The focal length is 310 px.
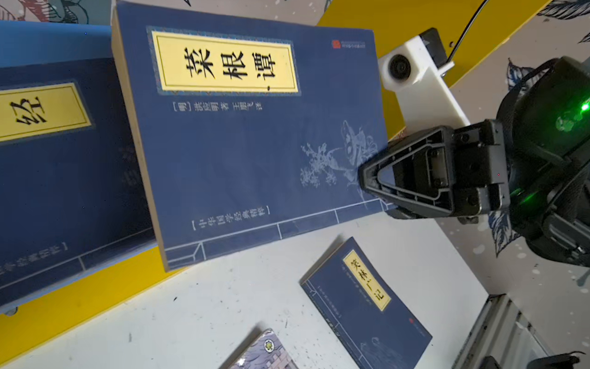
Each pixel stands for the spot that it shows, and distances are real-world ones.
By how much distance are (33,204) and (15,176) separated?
0.016 m

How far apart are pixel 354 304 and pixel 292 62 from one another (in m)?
0.357

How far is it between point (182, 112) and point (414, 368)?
500 mm

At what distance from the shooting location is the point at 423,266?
25.02 inches

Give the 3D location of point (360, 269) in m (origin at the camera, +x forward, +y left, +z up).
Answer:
(0.506, -0.100, -0.128)

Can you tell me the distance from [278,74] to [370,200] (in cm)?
10.9

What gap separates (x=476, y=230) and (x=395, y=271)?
30.1cm

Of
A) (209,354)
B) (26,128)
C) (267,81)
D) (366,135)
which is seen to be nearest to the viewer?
(26,128)

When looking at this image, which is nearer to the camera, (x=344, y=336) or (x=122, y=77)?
(x=122, y=77)

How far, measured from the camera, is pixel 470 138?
26.7cm

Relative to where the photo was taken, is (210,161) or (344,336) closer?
(210,161)

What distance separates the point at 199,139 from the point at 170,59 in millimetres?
42

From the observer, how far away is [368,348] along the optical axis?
43.8cm

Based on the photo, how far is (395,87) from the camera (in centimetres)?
28.9

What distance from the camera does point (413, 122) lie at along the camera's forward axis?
0.300 m

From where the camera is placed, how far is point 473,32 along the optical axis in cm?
39.5

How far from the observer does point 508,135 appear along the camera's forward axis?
11.85 inches

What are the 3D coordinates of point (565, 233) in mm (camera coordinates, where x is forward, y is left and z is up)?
(299, -228, -41)

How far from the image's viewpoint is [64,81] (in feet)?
0.558

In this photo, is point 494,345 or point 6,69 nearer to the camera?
point 6,69

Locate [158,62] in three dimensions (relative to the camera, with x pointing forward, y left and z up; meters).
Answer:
(0.160, 0.072, 0.059)

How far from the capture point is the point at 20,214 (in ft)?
0.454

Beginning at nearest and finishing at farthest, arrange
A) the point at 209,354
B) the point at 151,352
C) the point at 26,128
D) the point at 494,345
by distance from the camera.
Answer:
1. the point at 26,128
2. the point at 151,352
3. the point at 209,354
4. the point at 494,345
